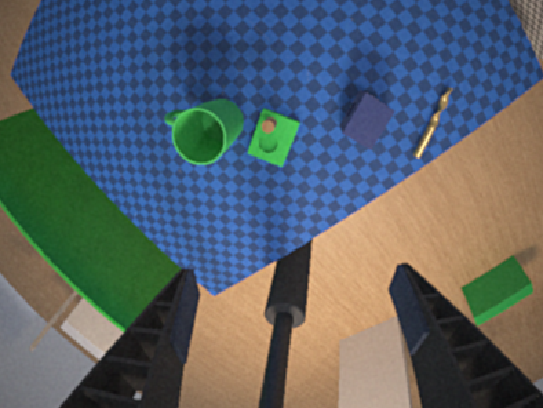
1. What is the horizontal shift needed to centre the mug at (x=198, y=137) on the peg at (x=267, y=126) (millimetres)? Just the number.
77
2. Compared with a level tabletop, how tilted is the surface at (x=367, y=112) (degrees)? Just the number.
0
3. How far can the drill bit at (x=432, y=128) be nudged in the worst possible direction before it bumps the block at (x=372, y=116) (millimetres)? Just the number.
68
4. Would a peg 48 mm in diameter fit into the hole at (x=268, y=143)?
Nope
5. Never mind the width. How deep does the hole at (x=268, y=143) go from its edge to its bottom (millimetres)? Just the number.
7
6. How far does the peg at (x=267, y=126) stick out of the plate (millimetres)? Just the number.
25
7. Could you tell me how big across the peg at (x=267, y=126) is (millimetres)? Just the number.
18
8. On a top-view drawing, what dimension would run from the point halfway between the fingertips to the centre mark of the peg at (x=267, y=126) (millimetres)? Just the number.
64
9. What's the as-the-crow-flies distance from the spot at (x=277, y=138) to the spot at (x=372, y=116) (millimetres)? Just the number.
141
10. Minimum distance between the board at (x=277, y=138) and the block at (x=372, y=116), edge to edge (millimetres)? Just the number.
57
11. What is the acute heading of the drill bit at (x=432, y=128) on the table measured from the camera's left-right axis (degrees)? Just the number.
71
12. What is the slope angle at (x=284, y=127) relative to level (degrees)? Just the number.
2
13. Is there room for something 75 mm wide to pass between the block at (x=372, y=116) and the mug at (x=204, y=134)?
Yep
